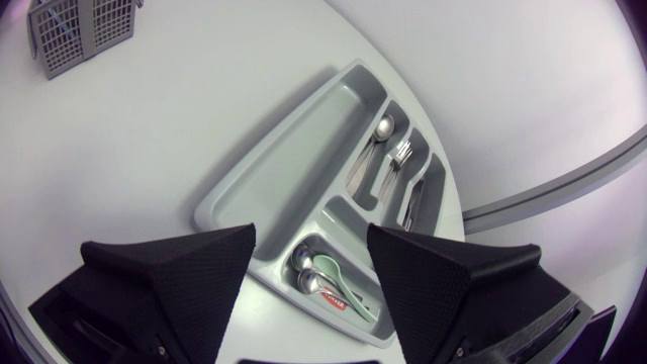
**For this image, is the camera closer to point <207, 149> or not, when compared with point <196, 240>? Reply YES or NO.**
NO

**For this image, is the camera closer to point <177, 196> or not, when compared with point <364, 93>? Reply YES or NO.**
YES

**Camera distance of point <297, 210>?**
248 millimetres

**Distance, point <368, 203> to point <364, 93>?**
214 millimetres

**Now find how far point <297, 210> is from point <237, 99>.**
156 millimetres

